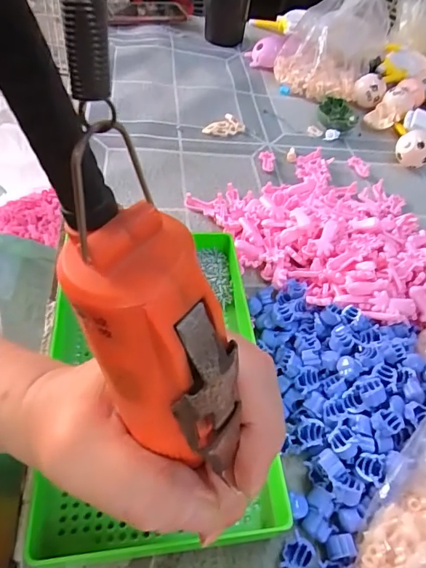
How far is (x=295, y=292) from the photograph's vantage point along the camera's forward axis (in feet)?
1.317

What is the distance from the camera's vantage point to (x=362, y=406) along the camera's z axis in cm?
32.1

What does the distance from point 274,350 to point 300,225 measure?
0.131m

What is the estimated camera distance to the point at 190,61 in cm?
70.3

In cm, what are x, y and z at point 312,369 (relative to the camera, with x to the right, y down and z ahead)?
(7.7, 6.6, 34.0)

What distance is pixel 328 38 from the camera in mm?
652

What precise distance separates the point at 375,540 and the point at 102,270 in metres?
0.274

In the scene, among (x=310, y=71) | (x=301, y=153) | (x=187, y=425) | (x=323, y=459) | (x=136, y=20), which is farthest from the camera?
(x=136, y=20)

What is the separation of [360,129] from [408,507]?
1.700ft

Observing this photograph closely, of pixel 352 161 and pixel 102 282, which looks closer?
pixel 102 282

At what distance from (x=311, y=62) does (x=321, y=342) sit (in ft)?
1.650

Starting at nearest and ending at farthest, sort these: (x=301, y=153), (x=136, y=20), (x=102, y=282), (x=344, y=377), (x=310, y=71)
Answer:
(x=102, y=282) < (x=344, y=377) < (x=301, y=153) < (x=310, y=71) < (x=136, y=20)

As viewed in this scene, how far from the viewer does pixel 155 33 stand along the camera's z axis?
2.439 feet

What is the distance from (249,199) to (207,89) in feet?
0.856

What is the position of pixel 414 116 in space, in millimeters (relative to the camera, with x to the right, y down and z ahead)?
(294, -245, 623)

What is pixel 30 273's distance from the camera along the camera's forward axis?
2.036ft

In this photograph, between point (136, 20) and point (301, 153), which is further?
point (136, 20)

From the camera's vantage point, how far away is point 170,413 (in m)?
0.127

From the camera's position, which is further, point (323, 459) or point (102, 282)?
point (323, 459)

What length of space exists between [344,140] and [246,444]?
22.31 inches

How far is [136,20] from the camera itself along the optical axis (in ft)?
2.491

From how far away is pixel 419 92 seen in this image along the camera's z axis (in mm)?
660

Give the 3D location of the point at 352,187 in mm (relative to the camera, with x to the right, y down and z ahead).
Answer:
(169, -117, 522)
